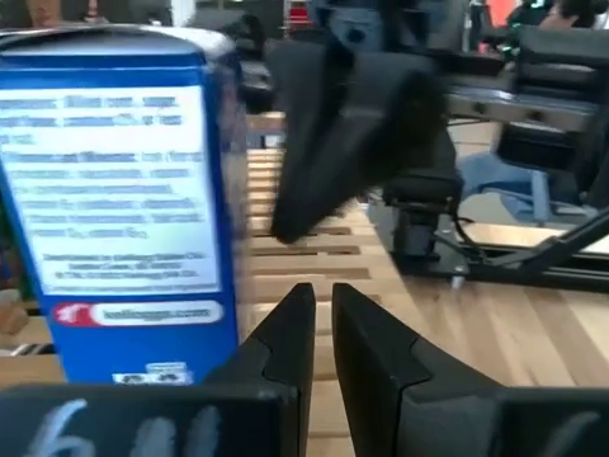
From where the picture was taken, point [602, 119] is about 0.15 meters away.
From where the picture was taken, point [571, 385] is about 0.38 meters away.
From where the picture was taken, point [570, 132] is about 0.16 meters away.
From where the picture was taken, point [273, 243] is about 0.26 meters away.
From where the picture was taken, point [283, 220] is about 0.15 meters away.
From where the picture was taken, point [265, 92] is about 0.22 meters away.
